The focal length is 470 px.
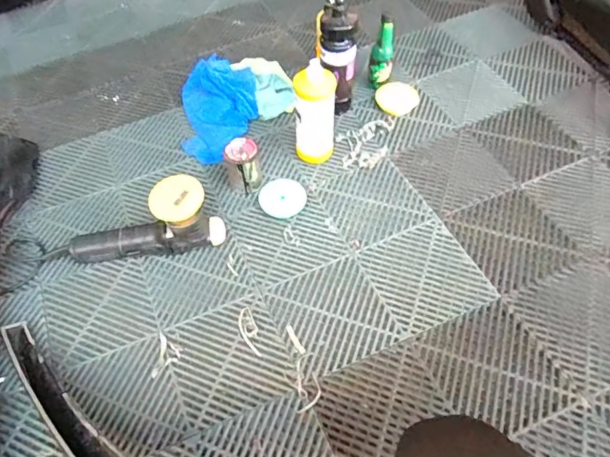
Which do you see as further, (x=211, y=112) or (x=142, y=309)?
(x=211, y=112)

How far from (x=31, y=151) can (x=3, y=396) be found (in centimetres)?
60.1

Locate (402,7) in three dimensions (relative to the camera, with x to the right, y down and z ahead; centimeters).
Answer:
(29.0, -65.9, 142.8)

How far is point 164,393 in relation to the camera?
0.783 m

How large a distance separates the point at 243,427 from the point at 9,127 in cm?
99.2

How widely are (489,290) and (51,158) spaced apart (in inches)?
40.06

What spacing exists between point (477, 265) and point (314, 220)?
1.069ft

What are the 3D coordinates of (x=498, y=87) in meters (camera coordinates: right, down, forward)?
(0.473, -0.347, 1.192)

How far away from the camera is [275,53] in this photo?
128.5cm

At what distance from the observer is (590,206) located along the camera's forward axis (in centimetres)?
98.7

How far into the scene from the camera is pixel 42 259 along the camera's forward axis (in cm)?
94.1

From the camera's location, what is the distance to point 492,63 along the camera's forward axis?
1.241 meters

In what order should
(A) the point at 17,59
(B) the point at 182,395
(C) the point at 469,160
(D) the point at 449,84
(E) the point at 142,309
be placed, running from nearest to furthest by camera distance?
(B) the point at 182,395, (E) the point at 142,309, (C) the point at 469,160, (D) the point at 449,84, (A) the point at 17,59

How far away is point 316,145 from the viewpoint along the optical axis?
1.044m

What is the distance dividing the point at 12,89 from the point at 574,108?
1442 mm

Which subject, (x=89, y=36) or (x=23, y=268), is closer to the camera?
(x=23, y=268)

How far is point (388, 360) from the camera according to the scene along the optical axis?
2.664 feet

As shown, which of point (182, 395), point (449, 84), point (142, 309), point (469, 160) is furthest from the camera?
point (449, 84)

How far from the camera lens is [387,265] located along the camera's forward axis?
0.922 m

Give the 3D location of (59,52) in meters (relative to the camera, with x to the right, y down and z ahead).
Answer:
(-0.725, -0.519, 1.341)

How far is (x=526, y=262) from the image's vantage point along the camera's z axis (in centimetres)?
91.3

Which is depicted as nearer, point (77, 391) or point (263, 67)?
point (77, 391)

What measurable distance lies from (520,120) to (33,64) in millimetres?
1314
